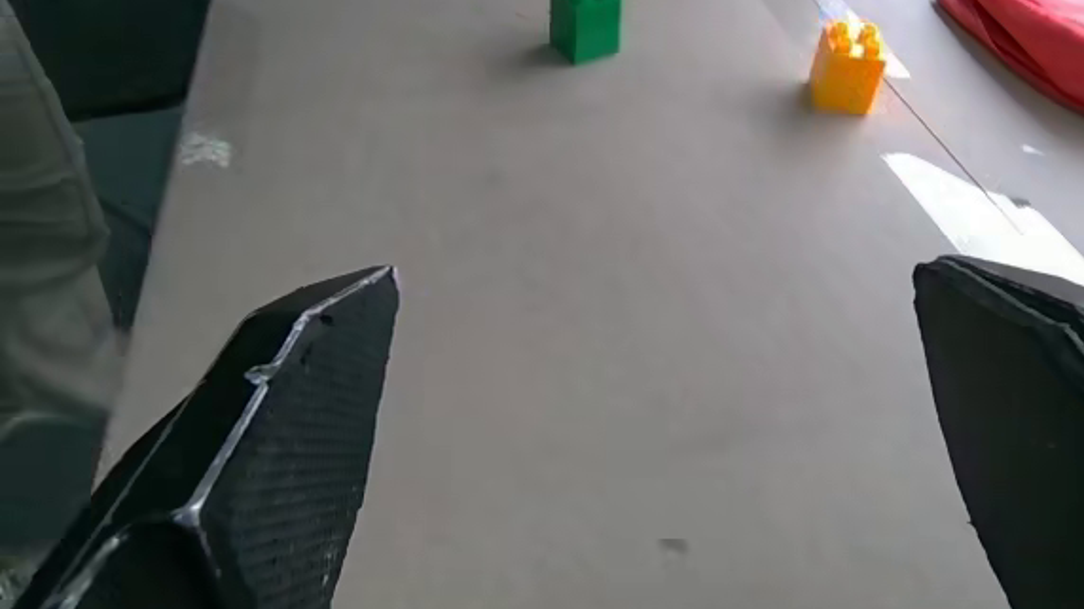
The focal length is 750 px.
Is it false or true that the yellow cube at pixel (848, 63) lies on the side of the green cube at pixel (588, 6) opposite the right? False.
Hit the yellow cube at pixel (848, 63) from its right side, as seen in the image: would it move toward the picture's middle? Yes.
